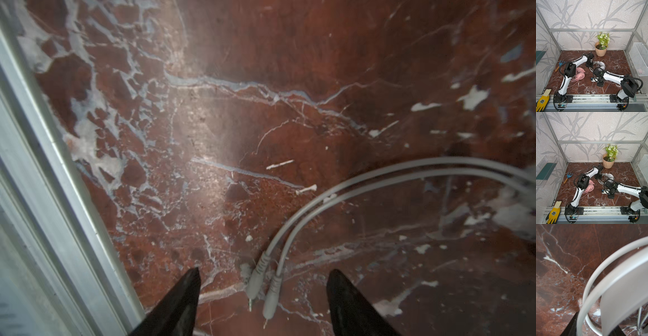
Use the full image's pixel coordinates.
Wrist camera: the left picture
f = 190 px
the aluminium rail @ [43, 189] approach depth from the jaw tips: 4.2 cm
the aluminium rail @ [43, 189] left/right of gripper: Left
